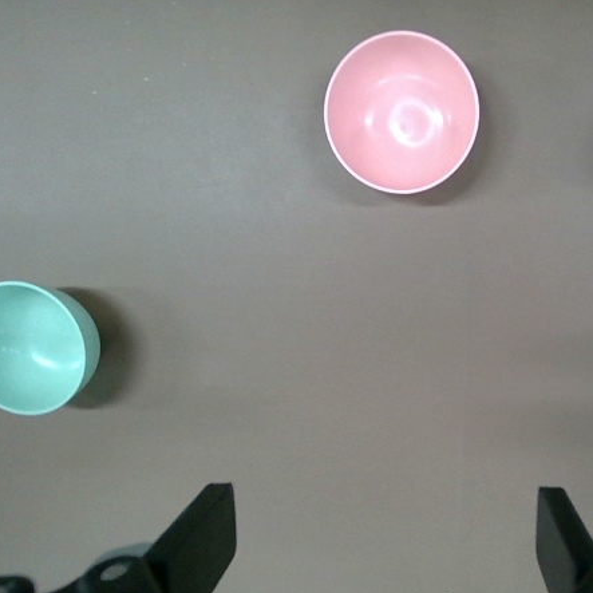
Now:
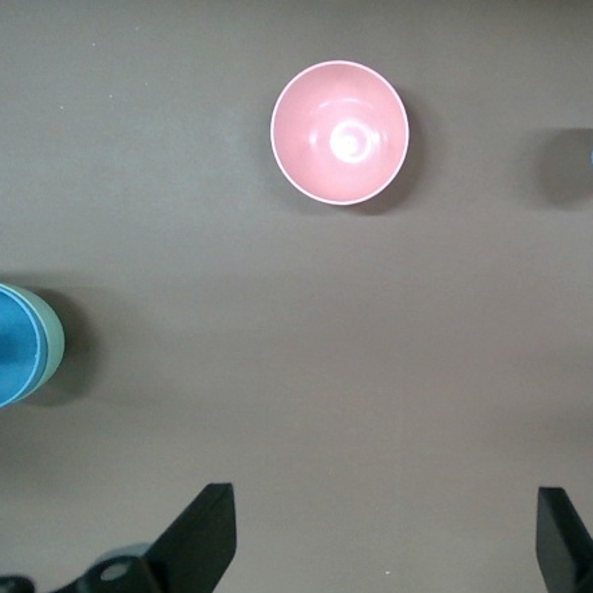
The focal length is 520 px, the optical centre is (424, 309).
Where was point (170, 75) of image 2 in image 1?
[211, 54]
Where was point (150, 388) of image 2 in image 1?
[191, 395]
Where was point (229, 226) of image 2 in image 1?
[275, 219]
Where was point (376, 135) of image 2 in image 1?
[440, 116]
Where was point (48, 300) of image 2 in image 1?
[84, 302]
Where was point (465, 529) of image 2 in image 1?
[531, 547]
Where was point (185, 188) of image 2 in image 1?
[227, 177]
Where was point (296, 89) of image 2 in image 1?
[352, 64]
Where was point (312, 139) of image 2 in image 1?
[368, 121]
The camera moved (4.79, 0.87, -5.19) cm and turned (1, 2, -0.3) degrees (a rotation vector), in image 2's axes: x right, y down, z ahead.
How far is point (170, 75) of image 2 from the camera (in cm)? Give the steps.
Same point in image 1: (211, 54)
Lens distortion: small
Corrected for the turn = (211, 54) rotated by (-1, -2, 0.3) degrees = (193, 60)
Disparity in x = 193 - 170 = 23 px
Pixels from centre = 193 - 424 = -231 px
Depth = (focal length · move right - pixels from centre · move ahead) / disparity = (520 · 4.79 - (-231) · (-5.19)) / 23 = (2490.8 - 1198.89) / 23 = 1291.91 / 23 = 56.2 cm
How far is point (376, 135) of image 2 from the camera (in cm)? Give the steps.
Same point in image 1: (440, 116)
Lens distortion: small
Corrected for the turn = (440, 116) rotated by (-1, -2, 0.3) degrees = (423, 126)
Disparity in x = 423 - 376 = 47 px
Pixels from centre = 423 - 424 = -1 px
Depth = (focal length · move right - pixels from centre · move ahead) / disparity = (520 · 4.79 - (-1) · (-5.19)) / 47 = (2490.8 - 5.19) / 47 = 2485.61 / 47 = 52.9 cm
